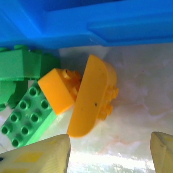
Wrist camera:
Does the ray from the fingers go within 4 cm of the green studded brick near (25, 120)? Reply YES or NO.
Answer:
NO
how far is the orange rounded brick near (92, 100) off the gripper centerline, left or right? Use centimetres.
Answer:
left by 1.2
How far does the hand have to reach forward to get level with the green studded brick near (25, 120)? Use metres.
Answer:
0.037
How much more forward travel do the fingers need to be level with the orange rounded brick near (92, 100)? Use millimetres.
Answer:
20
